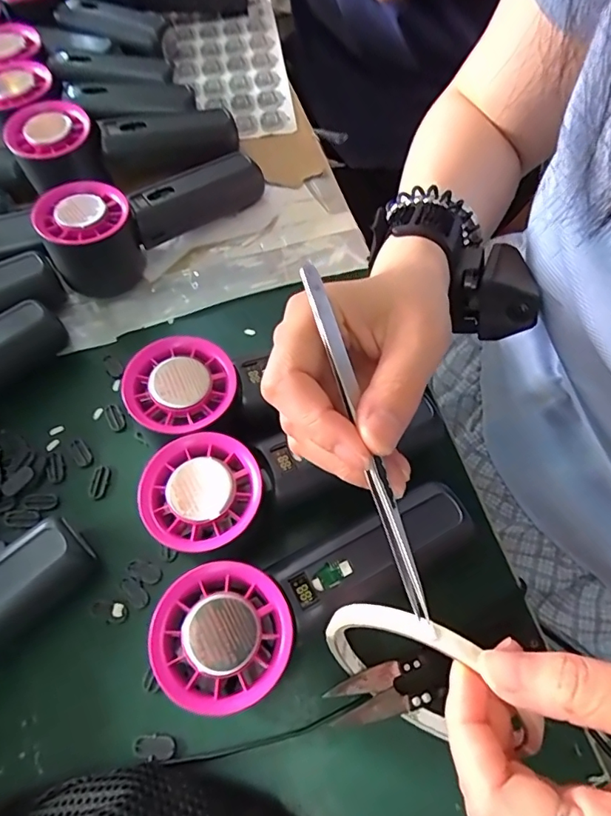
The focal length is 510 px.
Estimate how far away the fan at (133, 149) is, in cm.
37.9
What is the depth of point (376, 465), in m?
0.179
